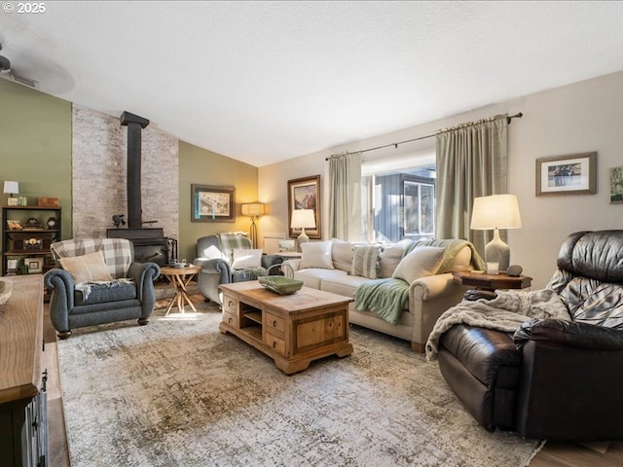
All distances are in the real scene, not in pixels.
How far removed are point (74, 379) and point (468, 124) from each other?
4.16 meters

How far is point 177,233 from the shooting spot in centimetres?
628

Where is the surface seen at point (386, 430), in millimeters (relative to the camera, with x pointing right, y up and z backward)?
(402, -1050, -1846)

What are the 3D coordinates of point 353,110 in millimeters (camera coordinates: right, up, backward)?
(501, 1458, -4102)

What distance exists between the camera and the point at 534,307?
2.43 metres

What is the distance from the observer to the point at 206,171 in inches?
260

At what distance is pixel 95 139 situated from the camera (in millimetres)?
5559

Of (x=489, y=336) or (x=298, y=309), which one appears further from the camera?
(x=298, y=309)

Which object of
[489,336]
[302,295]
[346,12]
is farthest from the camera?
[302,295]

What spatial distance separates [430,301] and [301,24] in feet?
8.31

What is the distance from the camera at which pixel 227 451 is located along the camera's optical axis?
5.52 ft

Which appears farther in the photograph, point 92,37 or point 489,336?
point 92,37

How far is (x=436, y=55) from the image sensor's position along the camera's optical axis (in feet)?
9.32

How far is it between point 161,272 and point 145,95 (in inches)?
96.6

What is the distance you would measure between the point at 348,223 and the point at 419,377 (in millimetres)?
2886

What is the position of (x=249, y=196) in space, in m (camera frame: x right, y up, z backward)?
(-1.26, 0.76, -7.07)

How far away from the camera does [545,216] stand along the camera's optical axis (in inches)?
126

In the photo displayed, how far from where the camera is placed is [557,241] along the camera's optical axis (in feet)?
10.3

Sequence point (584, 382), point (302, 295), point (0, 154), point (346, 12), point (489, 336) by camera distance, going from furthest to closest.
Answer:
point (0, 154), point (302, 295), point (346, 12), point (489, 336), point (584, 382)

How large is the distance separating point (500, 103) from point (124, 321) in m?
4.61

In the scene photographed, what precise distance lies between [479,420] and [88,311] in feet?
11.5

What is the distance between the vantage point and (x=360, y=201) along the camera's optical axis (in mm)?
4961

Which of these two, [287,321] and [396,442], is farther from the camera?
[287,321]
